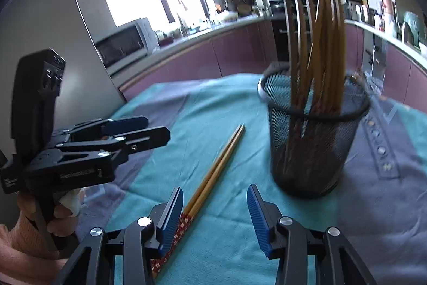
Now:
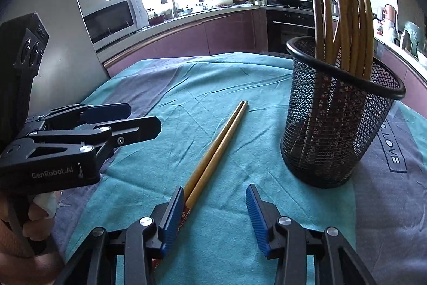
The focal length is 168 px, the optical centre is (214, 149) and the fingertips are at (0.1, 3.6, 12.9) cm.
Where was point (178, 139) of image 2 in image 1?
[186, 161]
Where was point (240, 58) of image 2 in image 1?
[240, 81]
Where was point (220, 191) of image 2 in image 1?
[217, 203]
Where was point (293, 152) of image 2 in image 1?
[278, 169]
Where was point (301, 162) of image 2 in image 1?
[283, 178]
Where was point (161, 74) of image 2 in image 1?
[172, 101]
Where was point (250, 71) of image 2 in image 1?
[249, 94]
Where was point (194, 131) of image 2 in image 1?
[200, 154]
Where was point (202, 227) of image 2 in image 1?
[202, 231]
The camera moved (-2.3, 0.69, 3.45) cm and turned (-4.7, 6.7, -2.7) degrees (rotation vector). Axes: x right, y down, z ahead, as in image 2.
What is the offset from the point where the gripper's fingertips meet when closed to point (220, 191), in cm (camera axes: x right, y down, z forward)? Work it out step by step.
Match in image 1: (217, 203)
Lens distortion: small
With the camera's turn undone = (217, 203) rotated by (4.7, -6.7, 2.7) degrees = (195, 188)
Disparity in x = 195 − 220 = -25 px
Pixels from centre = 195 − 214 = -19 px
Depth = (focal length × move right − pixels from centre × move ahead) ÷ disparity = (168 × (-2.3) − (-19) × 3.45) ÷ (-25) = (-386.4 − (-65.55)) ÷ (-25) = -320.85 ÷ (-25) = 12.8 cm
Right of the camera = (x − centre x) × depth ÷ focal length = (220 − 214) × 12.8 ÷ 168 = 0.5 cm
Down from the camera = (y − centre y) × depth ÷ focal length = (191 − 149) × 12.8 ÷ 168 = 3.2 cm
From the fingertips = (right, down, depth) − fingertips = (0.5, 3.2, 12.8) − (0.1, 3.6, 12.9) = (0.4, -0.4, -0.1) cm
Would the fingertips close on that exact spot? yes
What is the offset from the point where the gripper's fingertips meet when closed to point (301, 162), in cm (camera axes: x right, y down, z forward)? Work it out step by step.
Match in image 1: (283, 178)
Lens distortion: large, but it has little effect on this depth
With the camera's turn undone = (283, 178) rotated by (4.7, -6.7, 2.7) degrees = (259, 166)
Disparity in x = 259 − 301 = -42 px
Pixels from centre = 259 − 214 = 45 px
Depth = (focal length × move right − pixels from centre × move ahead) ÷ disparity = (168 × (-2.3) − 45 × 3.45) ÷ (-42) = (-386.4 − 155.25) ÷ (-42) = -541.65 ÷ (-42) = 12.9 cm
Right of the camera ≈ 7.3 cm
Down from the camera ≈ 1.2 cm
From the fingertips = (right, down, depth) − fingertips = (7.3, 1.2, 12.9) − (0.1, 3.6, 12.9) = (7.2, -2.4, 0.0) cm
Would the fingertips close on that exact spot? no
